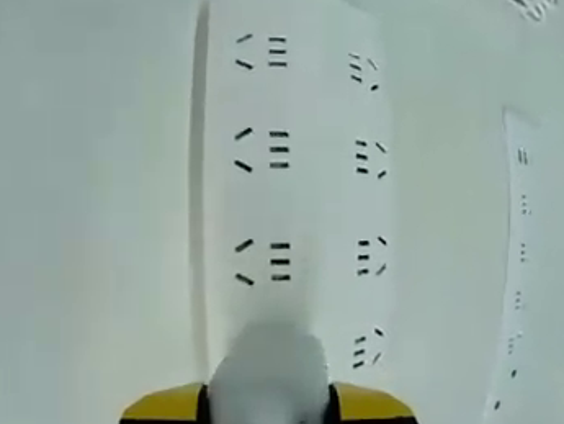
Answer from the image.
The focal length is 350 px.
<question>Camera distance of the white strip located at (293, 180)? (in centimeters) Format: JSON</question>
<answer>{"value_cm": 14.3}</answer>
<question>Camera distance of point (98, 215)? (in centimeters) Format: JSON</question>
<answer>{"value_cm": 14.0}</answer>
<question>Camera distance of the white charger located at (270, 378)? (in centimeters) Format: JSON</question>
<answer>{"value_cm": 9.6}</answer>
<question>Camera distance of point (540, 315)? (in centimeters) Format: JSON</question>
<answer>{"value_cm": 27.8}</answer>
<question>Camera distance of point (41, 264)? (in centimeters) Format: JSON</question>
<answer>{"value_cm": 12.8}</answer>
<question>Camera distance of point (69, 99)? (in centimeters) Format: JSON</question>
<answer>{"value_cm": 13.5}</answer>
